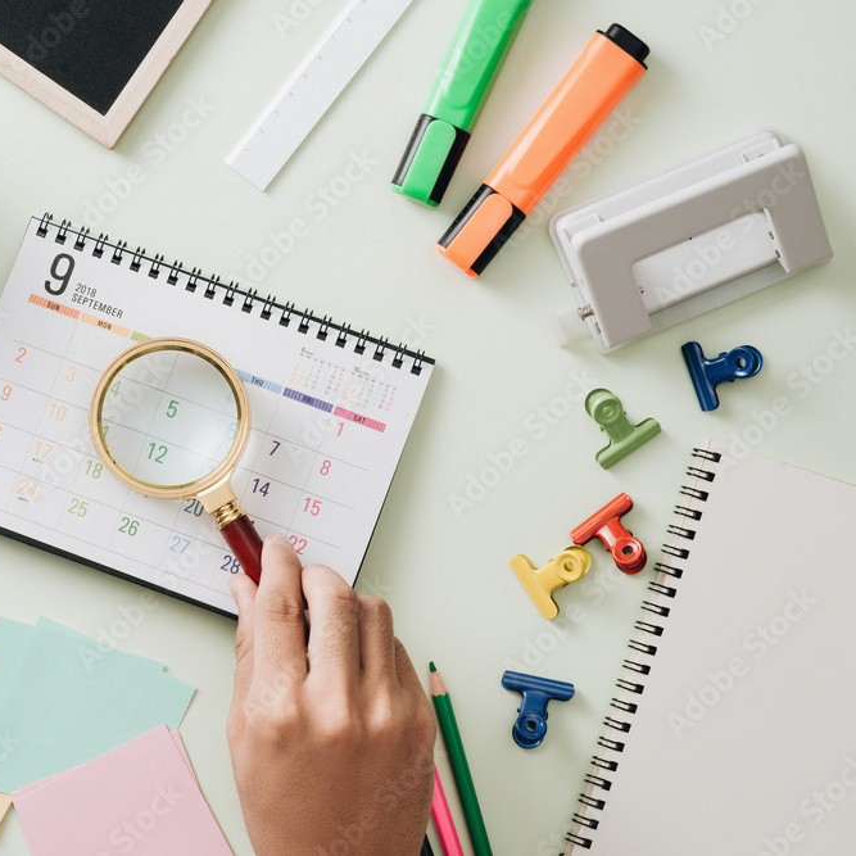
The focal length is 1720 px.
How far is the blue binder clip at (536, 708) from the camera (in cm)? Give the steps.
Endpoints: (528, 674), (528, 748)
Real size ~ 3.4 cm
Size in pixels = 748 - 674 = 74 px
Depth = focal length * real size / size in pixels = 1720 * 3.4 / 74 = 79.0 cm
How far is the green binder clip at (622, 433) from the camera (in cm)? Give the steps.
Endpoints: (591, 390), (634, 450)
Real size ~ 3.4 cm
Size in pixels = sqrt((634 - 591)**2 + (450 - 390)**2) = 74 px
Depth = focal length * real size / size in pixels = 1720 * 3.4 / 74 = 79.0 cm
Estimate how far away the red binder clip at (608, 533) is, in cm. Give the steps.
Endpoints: (595, 512), (640, 571)
Real size ~ 3.3 cm
Size in pixels = sqrt((640 - 595)**2 + (571 - 512)**2) = 74 px
Depth = focal length * real size / size in pixels = 1720 * 3.3 / 74 = 76.7 cm
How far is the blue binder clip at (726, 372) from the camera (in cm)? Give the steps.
Endpoints: (684, 361), (762, 361)
Real size ~ 3.5 cm
Size in pixels = 762 - 684 = 78 px
Depth = focal length * real size / size in pixels = 1720 * 3.5 / 78 = 77.2 cm
